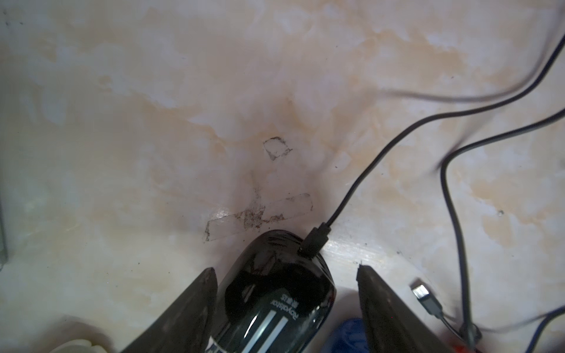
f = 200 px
- Please report the distance between the fingertips and the black shaver at (275, 293).
- About 0.6 centimeters from the black shaver at (275, 293).
